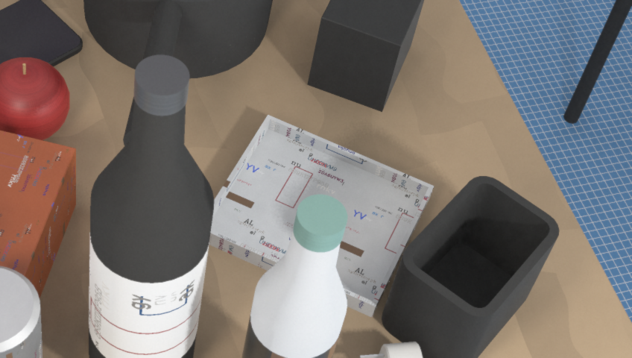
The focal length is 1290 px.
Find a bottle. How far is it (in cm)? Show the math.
Position in the image: (302, 289)
Endpoints: (265, 272), (342, 288)
Apparent size = √((342 - 265)² + (288 - 272)²) = 79 px
Actual size ≈ 5.0 cm
Depth = focal length · actual size / apparent size = 1290 · 5.0 / 79 = 81.6 cm
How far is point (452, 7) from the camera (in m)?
1.21
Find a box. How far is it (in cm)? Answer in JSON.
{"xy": [363, 48], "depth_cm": 106.9}
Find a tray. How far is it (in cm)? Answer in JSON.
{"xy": [305, 171], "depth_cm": 106.3}
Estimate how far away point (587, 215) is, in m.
2.26
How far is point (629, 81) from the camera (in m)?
2.48
